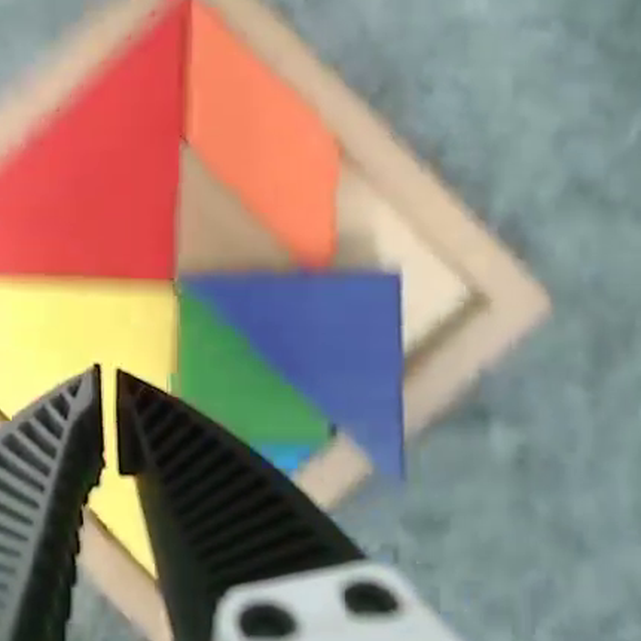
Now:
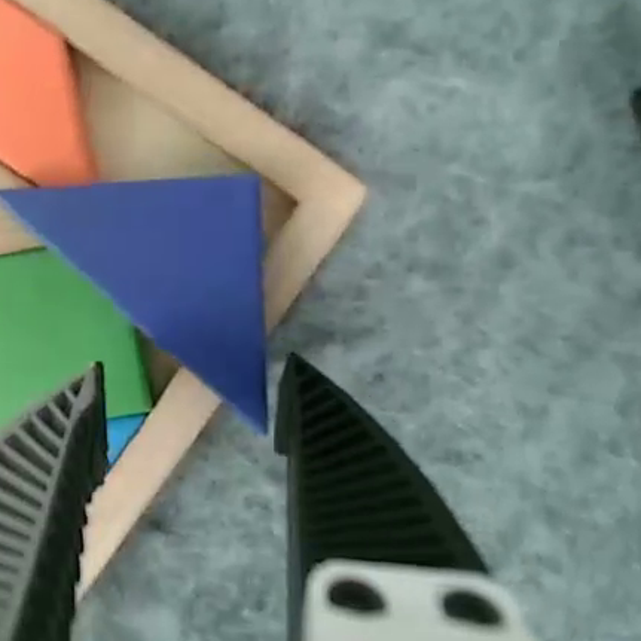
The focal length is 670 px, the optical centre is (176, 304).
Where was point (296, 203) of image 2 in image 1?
[488, 300]
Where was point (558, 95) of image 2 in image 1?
out of view
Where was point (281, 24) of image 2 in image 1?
[498, 161]
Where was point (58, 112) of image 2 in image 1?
[314, 191]
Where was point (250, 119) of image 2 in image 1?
[467, 229]
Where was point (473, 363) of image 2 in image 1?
[605, 467]
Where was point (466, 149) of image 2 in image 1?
[628, 290]
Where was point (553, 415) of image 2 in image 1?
out of view
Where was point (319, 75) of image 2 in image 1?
[521, 206]
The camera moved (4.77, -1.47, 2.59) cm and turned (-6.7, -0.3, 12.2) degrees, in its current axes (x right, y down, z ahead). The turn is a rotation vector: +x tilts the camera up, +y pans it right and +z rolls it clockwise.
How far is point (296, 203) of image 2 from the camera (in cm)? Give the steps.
In image 1: (488, 300)
Lens distortion: small
With the camera's turn undone = (488, 300) rotated by (6.7, 0.3, -12.2) degrees = (480, 154)
Parallax in x = 480 - 296 = 184 px
Pixels from centre = 480 - 176 = 304 px
Depth = (focal length * move right - pixels from centre * move ahead) / parallax = (670 * 4.77 - 304 * 2.59) / 184 = (3195.9 - 787.36) / 184 = 2408.54 / 184 = 13.1 cm
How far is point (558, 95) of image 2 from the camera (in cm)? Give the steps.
In image 1: out of view, so can't triangulate
Estimated depth ≈ 13.2 cm
